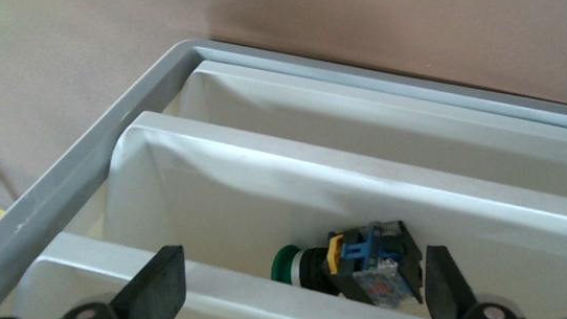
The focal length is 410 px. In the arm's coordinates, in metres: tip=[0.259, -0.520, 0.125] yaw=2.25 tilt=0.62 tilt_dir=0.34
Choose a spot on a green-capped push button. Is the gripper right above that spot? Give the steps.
Green-capped push button: at (350, 266)
Where the gripper would land: (306, 267)
Error right in the picture ≈ 0.014 m
Error up in the picture ≈ -0.036 m
Picture right, in the arm's axes = (cos(yaw), sin(yaw)) = (cos(2.25), sin(2.25)) = (-0.628, 0.778)
Picture up, in the arm's axes = (-sin(yaw), cos(yaw)) = (-0.778, -0.628)
Move = error right * picture right + error up * picture up = 0.014 * (-0.628, 0.778) + (-0.036) * (-0.778, -0.628) = (0.019, 0.034) m
Goal = tip + move = (0.259, -0.520) + (0.019, 0.034) = (0.278, -0.486) m
Length of the move = sqrt(0.019^2 + 0.034^2) = 0.039 m
Lined up (within 0.02 m)? 0.039 >= 0.02, so no
